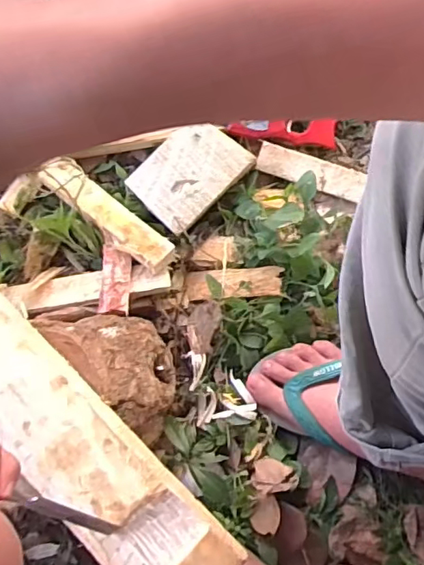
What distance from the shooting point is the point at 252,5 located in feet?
0.452

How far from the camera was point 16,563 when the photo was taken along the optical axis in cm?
35.2

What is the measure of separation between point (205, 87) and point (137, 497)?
1.276ft

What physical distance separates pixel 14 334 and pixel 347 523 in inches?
15.09

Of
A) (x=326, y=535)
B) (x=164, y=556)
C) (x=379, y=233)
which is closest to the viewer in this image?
(x=379, y=233)

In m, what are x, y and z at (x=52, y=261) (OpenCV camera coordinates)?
(-0.193, -0.027, 0.694)

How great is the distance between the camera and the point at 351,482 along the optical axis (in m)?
0.591

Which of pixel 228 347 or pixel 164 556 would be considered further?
pixel 228 347

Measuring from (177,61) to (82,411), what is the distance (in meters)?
0.388

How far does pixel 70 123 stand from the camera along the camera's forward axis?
0.507 ft

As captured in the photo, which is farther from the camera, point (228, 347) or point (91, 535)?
point (228, 347)

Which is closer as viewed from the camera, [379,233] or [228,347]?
[379,233]

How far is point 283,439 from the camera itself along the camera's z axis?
608 millimetres

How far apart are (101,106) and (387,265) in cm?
18.3

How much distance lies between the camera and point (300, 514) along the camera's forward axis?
0.562 metres

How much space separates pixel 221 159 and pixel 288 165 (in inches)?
3.40

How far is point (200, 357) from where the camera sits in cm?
63.2

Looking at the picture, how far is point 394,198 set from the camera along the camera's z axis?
256 mm

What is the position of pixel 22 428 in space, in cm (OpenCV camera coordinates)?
(-16.1, 12.5, 49.2)

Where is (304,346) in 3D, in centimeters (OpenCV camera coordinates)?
(10.7, 7.2, 62.1)

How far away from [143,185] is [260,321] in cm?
21.5

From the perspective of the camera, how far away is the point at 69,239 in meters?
0.672

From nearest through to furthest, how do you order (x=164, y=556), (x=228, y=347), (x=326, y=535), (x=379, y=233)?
(x=379, y=233) → (x=164, y=556) → (x=326, y=535) → (x=228, y=347)
